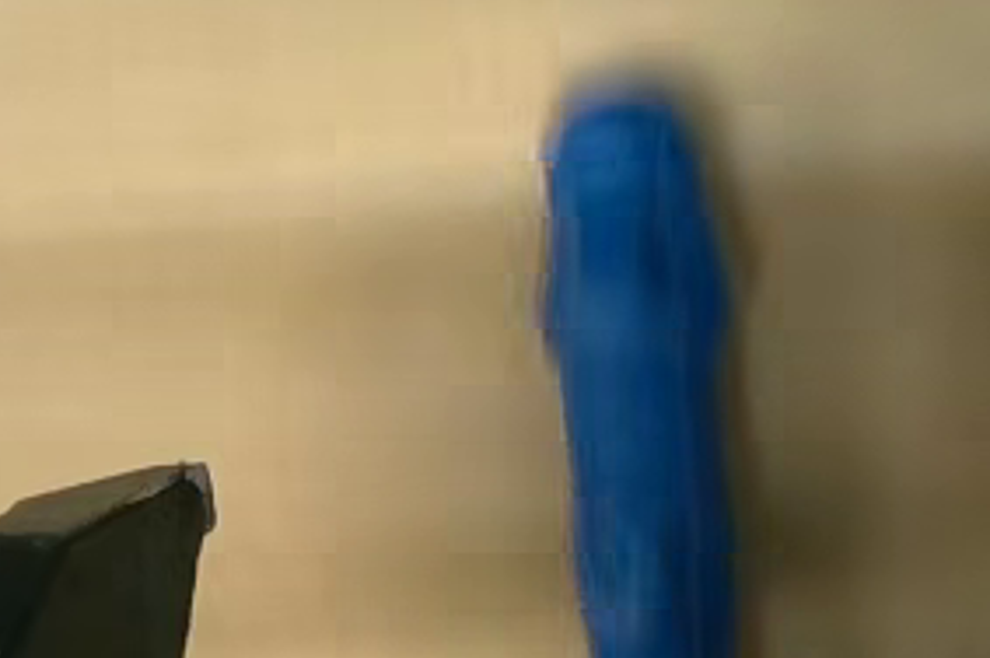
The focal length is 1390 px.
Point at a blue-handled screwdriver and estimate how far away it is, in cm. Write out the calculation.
Position in the image: (634, 260)
Edge pixels: (590, 627), (737, 620)
Size in the image = sqrt((737 - 590)**2 + (627 - 620)**2) = 147 px
Real size ~ 1.6 cm
Depth = focal length * real size / size in the image = 1390 * 1.6 / 147 = 15.1 cm
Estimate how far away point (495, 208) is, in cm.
17.9
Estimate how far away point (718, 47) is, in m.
0.181
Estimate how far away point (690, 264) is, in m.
0.162
